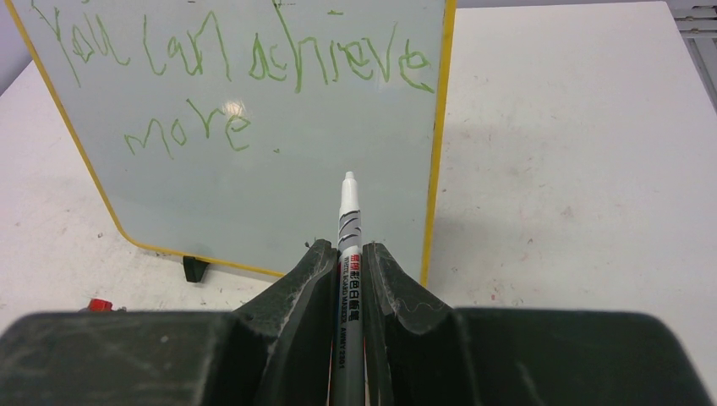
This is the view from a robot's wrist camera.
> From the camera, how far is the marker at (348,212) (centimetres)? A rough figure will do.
16 cm
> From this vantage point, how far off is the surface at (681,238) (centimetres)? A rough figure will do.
36 cm
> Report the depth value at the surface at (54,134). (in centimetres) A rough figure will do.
58 cm
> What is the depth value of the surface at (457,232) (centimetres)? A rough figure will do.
40 cm
